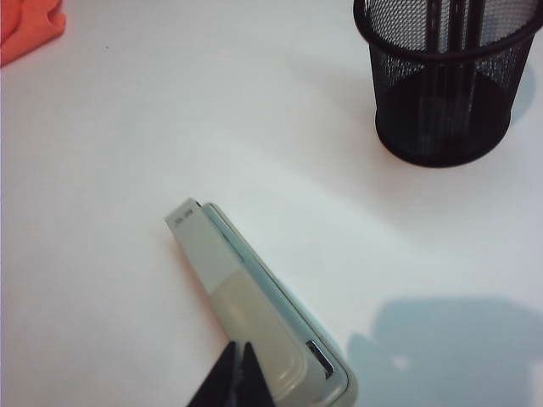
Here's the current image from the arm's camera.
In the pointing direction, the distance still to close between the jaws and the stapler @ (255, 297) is 7.6 centimeters.
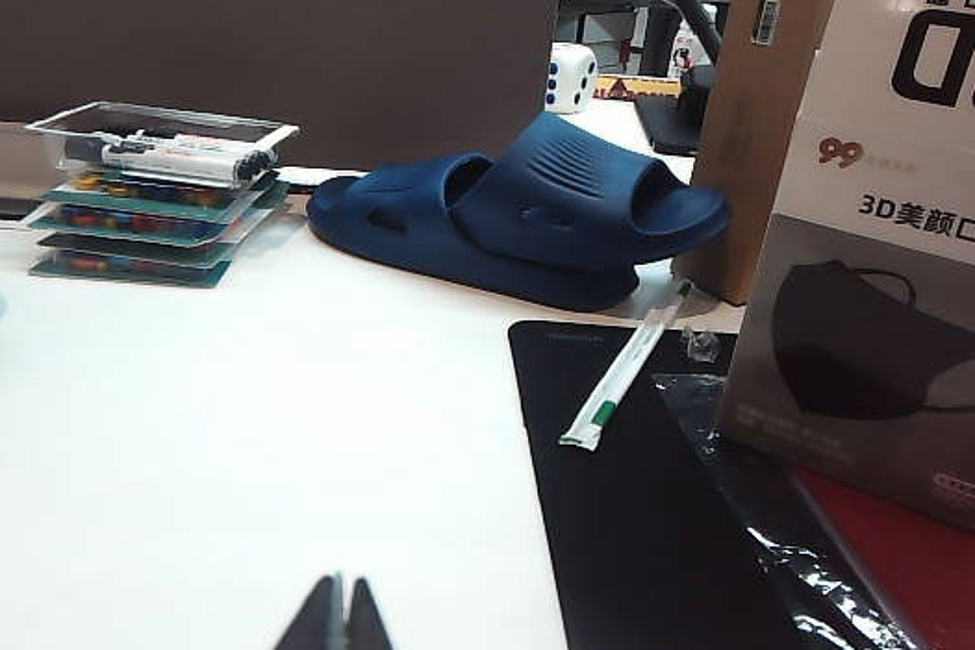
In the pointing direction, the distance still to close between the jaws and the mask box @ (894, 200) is 26.2 centimeters.
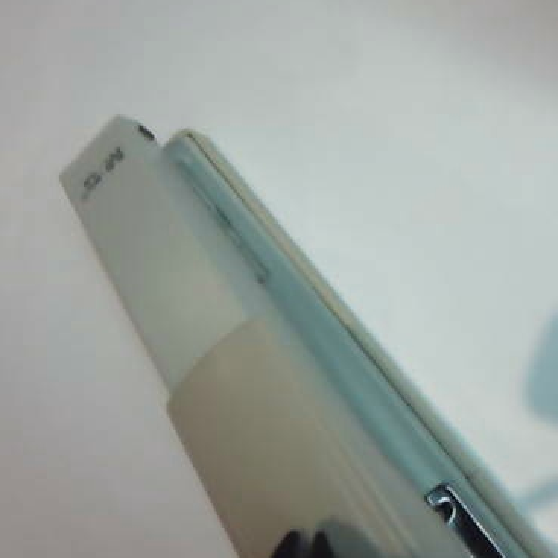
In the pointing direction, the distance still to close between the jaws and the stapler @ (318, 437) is 1.9 centimeters.
